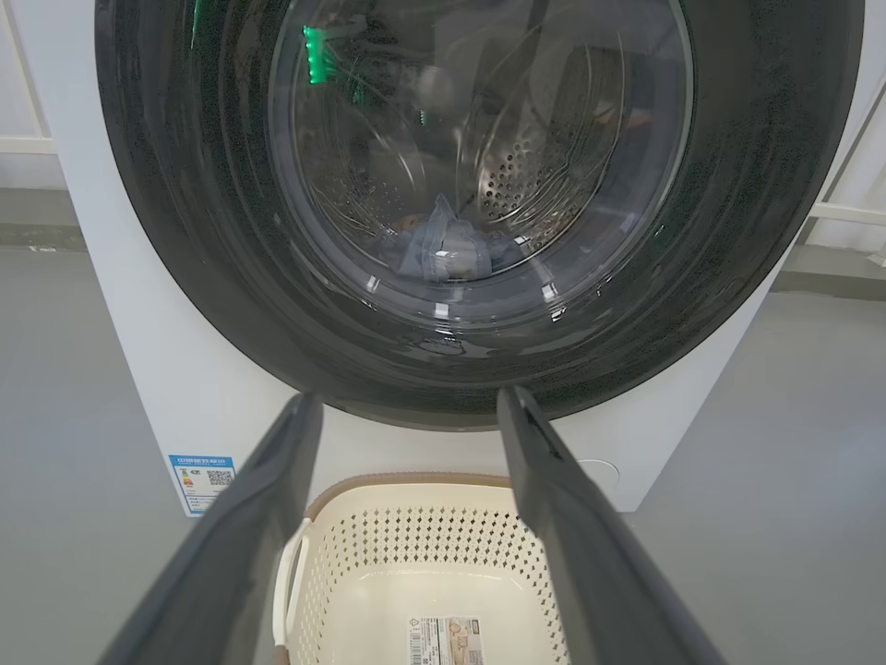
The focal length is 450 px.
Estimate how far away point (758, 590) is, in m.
0.522
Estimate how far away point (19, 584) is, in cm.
46.2
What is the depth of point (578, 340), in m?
0.373
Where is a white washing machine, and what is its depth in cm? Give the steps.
Position in the image: (307, 218)
Endpoints: (91, 257), (781, 257)
Size in pixels = 781 − 91 = 690 px
Real size ≈ 51.6 cm
Distance = focal length × real size / size in pixels = 450 × 51.6 / 690 = 33.7 cm
